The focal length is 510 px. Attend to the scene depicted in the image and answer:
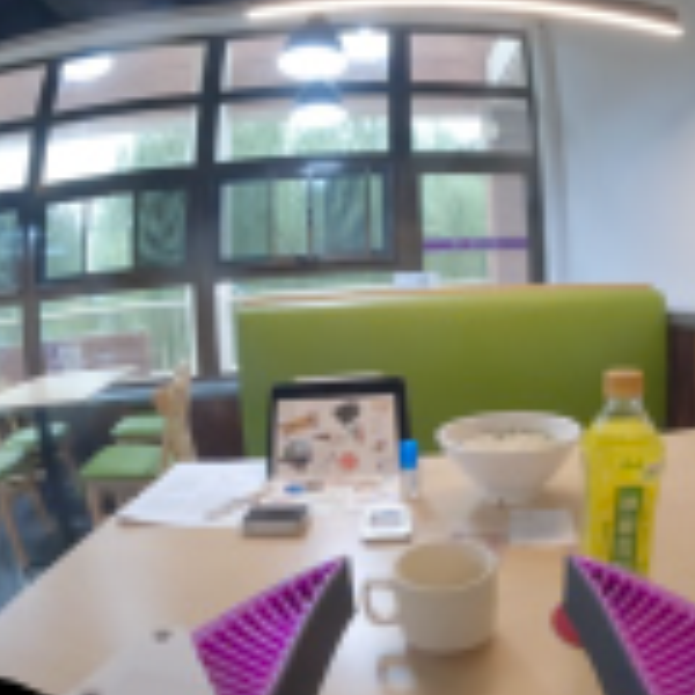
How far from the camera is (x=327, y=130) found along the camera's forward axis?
125.82 inches

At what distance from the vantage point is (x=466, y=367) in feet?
4.671

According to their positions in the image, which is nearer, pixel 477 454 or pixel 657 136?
pixel 477 454

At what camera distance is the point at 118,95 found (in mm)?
2953

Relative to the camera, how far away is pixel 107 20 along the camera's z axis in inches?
102.36

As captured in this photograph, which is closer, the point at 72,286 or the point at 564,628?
the point at 564,628

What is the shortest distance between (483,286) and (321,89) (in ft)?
5.500

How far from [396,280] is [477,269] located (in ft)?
1.843

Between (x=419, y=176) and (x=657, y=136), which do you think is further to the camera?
(x=419, y=176)

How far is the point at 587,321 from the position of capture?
1.382 meters

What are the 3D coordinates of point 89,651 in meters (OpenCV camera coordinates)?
(-0.264, 0.270, 0.358)

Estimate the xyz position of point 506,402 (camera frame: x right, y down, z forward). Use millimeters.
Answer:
(459, 160, 1416)

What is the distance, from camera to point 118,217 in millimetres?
3070

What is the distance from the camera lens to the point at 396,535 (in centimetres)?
58.9

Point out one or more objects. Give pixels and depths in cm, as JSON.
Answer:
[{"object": "white cup", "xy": [431, 599], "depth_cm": 34.4}, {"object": "yellow-green bottle", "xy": [622, 472], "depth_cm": 34.2}, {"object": "white bowl", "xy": [506, 460], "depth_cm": 59.3}]

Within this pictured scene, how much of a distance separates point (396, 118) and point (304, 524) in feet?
10.200

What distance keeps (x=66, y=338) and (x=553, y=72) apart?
3727 mm

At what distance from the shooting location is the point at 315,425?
895 millimetres
